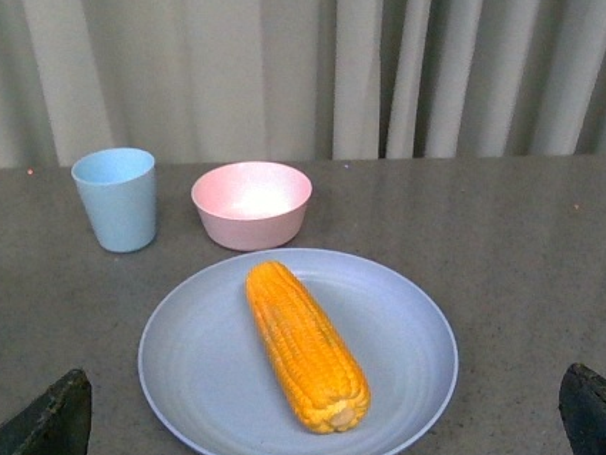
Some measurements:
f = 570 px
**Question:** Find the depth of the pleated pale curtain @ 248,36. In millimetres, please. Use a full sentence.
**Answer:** The z-distance from the camera to the pleated pale curtain @ 248,36 is 632 millimetres.

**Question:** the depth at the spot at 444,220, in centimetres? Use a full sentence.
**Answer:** The spot at 444,220 appears at a camera distance of 60.3 centimetres.

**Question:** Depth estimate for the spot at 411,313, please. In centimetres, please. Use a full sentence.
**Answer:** The spot at 411,313 appears at a camera distance of 44.0 centimetres.

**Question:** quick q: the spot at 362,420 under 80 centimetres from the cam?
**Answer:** yes

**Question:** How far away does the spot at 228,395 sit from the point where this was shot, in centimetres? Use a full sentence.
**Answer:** The spot at 228,395 is at a depth of 38.3 centimetres.

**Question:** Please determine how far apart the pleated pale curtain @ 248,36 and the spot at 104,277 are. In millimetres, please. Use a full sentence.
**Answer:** The estimated distance from the spot at 104,277 to the pleated pale curtain @ 248,36 is 308 millimetres.

